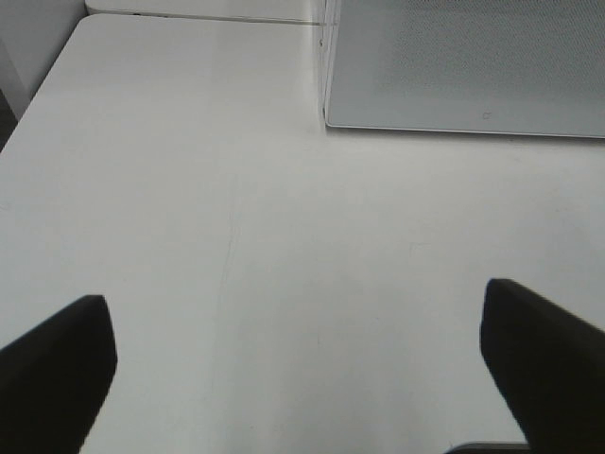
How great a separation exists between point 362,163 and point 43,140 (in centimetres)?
35.1

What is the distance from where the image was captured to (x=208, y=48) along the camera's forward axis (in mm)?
657

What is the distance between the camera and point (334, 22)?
467mm

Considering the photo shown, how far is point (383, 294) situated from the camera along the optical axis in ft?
1.32

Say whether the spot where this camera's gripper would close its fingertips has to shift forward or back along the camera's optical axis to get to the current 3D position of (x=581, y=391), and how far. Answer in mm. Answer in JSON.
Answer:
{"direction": "back", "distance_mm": 36}

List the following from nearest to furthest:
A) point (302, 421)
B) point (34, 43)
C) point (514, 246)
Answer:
point (302, 421) → point (514, 246) → point (34, 43)

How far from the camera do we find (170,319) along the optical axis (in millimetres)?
381

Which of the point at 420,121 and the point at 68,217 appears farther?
the point at 420,121

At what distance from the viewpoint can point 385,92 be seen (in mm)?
502

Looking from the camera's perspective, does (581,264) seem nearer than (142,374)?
No

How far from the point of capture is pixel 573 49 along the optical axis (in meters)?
0.47

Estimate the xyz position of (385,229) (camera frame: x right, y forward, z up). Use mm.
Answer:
(82, 453, -22)

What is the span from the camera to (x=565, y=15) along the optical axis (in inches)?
17.33

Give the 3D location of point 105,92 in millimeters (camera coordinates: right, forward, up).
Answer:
(-242, 581, 141)

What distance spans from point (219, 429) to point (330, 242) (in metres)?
0.19

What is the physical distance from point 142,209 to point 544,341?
0.42 meters

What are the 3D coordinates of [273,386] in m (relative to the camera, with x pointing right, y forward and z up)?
(-0.020, 0.348, -0.133)

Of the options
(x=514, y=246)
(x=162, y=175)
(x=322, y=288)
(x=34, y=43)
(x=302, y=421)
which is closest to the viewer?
(x=302, y=421)

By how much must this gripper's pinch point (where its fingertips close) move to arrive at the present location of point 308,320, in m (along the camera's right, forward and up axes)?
(0.007, 0.264, -0.062)

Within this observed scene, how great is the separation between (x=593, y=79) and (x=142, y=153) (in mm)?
483

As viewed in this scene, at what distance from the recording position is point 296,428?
0.33m

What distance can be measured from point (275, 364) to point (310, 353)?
1.13 inches

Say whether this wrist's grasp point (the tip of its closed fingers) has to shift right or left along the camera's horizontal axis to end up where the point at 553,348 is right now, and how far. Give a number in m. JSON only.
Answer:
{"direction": "right", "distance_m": 0.050}

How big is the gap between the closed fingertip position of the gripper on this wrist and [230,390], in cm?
25.2

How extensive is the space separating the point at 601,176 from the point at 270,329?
1.306 feet

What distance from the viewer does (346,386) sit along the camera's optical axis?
1.149 feet

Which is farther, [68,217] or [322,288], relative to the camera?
[68,217]
